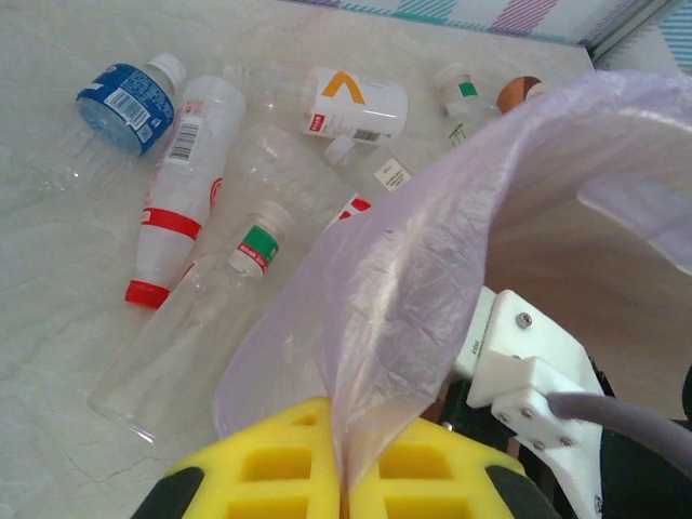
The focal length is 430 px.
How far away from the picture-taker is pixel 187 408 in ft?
1.105

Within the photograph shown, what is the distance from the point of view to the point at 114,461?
30.9 cm

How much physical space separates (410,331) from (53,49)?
463 mm

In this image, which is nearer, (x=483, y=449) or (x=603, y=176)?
(x=483, y=449)

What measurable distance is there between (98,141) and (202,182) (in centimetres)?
11.2

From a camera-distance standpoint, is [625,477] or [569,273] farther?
[569,273]

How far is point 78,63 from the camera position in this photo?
0.392 meters

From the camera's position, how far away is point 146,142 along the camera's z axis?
356 millimetres

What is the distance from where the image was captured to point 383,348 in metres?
0.081

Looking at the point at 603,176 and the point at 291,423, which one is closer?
the point at 291,423

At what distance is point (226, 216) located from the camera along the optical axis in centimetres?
39.6

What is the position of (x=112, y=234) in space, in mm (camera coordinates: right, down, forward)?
(-192, -23, 357)

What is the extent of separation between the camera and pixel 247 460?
6.7 centimetres

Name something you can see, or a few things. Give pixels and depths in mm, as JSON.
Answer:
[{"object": "bottles", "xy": [178, 207], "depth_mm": 338}, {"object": "bag", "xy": [433, 269], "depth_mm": 88}]

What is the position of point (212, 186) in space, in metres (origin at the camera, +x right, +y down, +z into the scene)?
(-0.108, -0.063, 0.359)

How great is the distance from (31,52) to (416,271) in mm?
456

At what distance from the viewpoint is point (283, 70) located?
1.562ft

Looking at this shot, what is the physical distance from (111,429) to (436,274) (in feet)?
1.051
